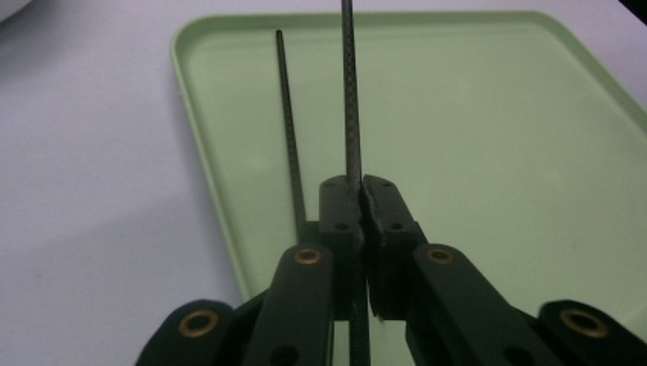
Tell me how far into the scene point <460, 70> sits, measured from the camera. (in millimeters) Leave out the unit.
265
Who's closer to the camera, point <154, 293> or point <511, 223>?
point <154, 293>
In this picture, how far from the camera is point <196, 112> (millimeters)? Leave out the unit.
176
